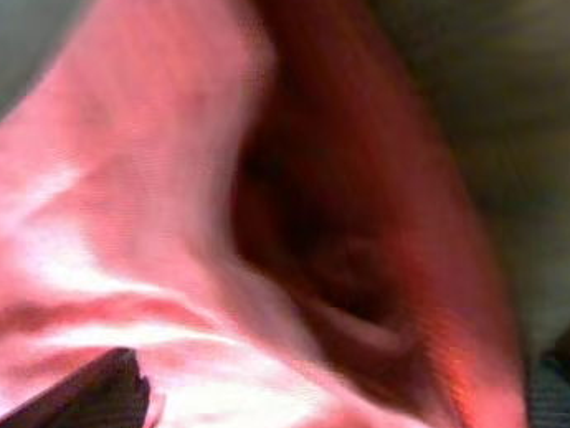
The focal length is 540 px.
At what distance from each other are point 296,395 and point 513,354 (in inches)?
2.21

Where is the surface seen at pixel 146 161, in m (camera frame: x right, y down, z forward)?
(-0.034, -0.013, 0.137)

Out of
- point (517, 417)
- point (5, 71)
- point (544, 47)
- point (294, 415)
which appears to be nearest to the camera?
point (544, 47)

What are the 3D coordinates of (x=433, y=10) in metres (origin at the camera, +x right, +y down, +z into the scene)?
(0.025, -0.034, 0.084)

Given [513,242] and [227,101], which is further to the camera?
[227,101]

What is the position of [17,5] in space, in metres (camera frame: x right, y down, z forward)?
(-0.086, -0.068, 0.178)

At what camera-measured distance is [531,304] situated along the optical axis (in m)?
0.092

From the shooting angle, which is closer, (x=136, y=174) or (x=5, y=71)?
(x=136, y=174)

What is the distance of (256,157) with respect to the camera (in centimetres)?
11.2

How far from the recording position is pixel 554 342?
3.60 inches

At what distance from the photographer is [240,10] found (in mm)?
101

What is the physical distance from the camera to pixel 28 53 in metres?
0.184

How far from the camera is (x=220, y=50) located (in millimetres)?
107

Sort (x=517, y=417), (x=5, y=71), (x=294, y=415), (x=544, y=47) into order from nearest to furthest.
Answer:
(x=544, y=47) → (x=517, y=417) → (x=294, y=415) → (x=5, y=71)

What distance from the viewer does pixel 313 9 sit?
95 mm

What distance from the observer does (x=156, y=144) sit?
132 millimetres

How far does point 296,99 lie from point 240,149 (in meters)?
0.017

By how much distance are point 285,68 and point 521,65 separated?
4.4cm

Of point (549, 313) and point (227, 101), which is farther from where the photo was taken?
point (227, 101)

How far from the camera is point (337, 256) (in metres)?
0.109

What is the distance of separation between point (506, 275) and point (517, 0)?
1.83 inches

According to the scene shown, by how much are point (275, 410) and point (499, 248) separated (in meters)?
0.077

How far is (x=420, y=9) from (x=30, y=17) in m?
0.139
